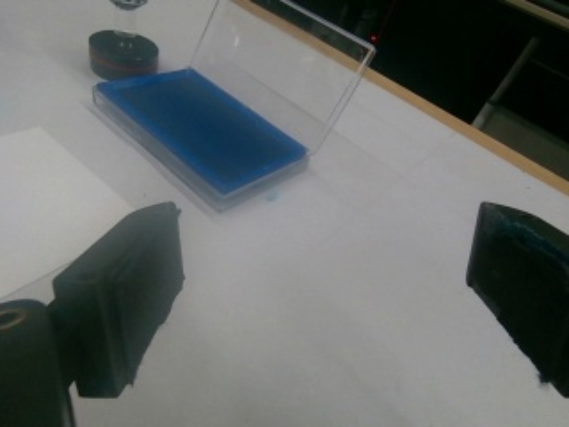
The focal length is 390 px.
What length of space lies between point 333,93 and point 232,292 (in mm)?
160

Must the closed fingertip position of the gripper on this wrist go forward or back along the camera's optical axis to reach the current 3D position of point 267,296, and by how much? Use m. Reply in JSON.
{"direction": "forward", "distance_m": 0.086}

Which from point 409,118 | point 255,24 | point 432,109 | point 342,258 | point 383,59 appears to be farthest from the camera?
point 383,59

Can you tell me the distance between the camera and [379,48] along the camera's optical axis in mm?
1804

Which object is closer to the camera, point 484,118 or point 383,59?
point 484,118

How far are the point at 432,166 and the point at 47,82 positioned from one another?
0.320 metres

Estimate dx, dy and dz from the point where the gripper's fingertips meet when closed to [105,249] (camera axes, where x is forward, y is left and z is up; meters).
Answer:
(-0.038, 0.046, -0.001)

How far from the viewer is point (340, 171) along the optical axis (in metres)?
0.302

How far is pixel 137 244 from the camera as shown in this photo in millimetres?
77

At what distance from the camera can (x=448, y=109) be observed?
1668 mm

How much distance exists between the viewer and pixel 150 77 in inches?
11.68

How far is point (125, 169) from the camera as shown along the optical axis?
0.238 m

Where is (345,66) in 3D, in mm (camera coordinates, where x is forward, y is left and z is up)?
(264, -42, 101)

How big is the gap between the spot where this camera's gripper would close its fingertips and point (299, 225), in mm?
132

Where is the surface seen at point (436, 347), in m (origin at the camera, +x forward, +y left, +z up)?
(0.202, -0.081, -0.071)

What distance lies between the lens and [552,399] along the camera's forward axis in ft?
0.649

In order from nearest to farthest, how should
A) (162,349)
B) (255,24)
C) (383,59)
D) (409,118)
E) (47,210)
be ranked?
(162,349)
(47,210)
(255,24)
(409,118)
(383,59)

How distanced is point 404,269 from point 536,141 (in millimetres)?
1579

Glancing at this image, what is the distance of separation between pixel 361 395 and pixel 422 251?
0.117 m

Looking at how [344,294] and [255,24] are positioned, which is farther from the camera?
[255,24]

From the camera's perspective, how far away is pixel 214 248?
212 millimetres

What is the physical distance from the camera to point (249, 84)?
30.9 centimetres

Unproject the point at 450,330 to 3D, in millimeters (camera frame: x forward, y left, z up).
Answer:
(214, -93, -65)

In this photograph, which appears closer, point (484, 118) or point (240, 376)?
point (240, 376)

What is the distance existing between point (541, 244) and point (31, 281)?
189 mm

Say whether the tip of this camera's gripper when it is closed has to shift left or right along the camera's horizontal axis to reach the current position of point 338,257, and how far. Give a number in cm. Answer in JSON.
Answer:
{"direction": "right", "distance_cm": 2.1}
